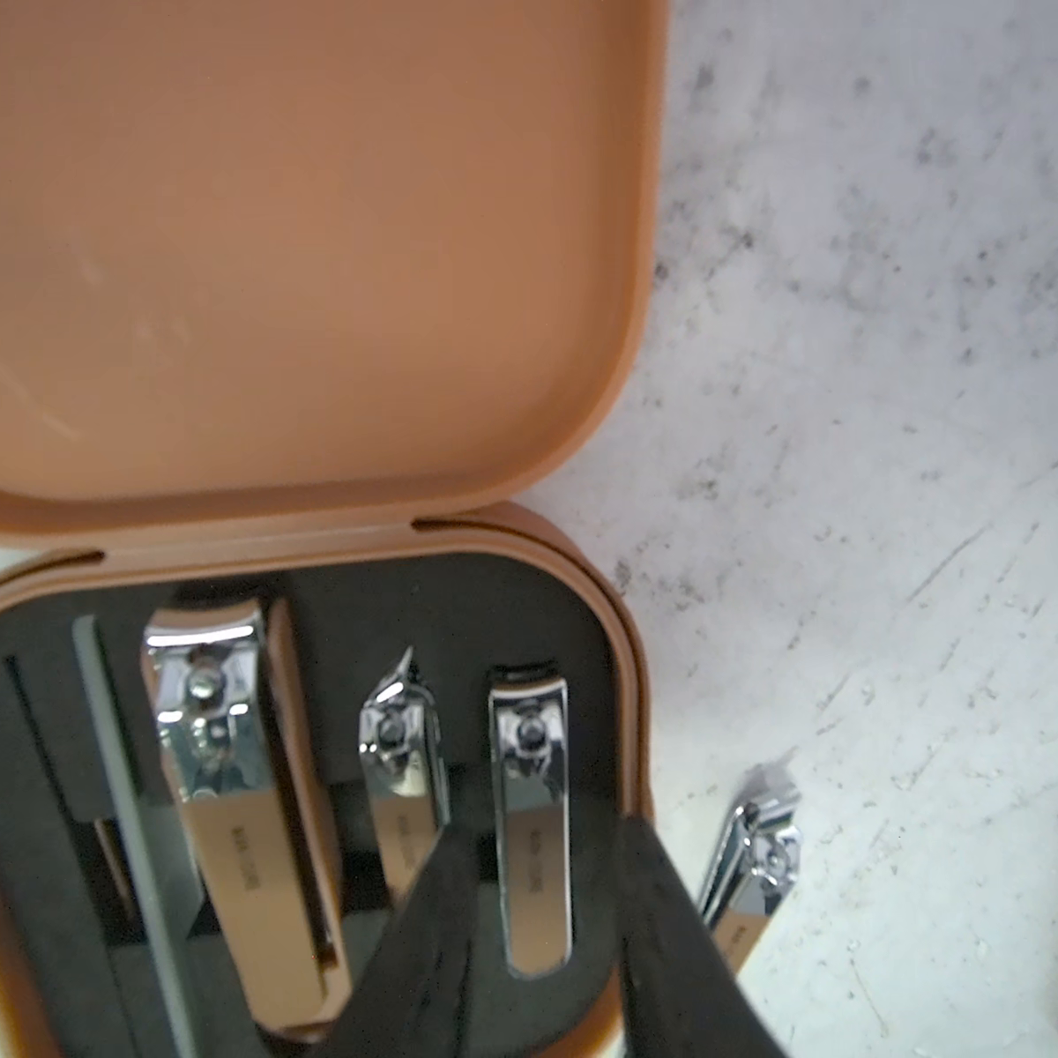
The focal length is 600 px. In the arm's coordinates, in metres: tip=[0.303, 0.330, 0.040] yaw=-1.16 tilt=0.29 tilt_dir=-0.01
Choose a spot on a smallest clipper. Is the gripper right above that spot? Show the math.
Smallest clipper: pixel (535, 735)
Going straight down, the gripper lands at: (540, 830)
Gap right in the image ≈ 0.000 m
Gap up in the image ≈ 0.017 m
Image right, in the arm's axes = (cos(yaw), sin(yaw)) = (cos(-1.16), sin(-1.16)) = (0.399, -0.917)
Image up, in the arm's axes = (-sin(yaw), cos(yaw)) = (0.917, 0.399)
Move = gap right × image right + gap up × image up = 0.000 × (0.399, -0.917) + 0.017 × (0.917, 0.399) = (0.016, 0.007) m
New position = tip + move = (0.303, 0.330) + (0.016, 0.007) = (0.319, 0.337) m
Distance to move = √(0.016² + 0.007²) = 0.017 m
Lined up (within 0.02 m)? 0.017 < 0.02, so yes
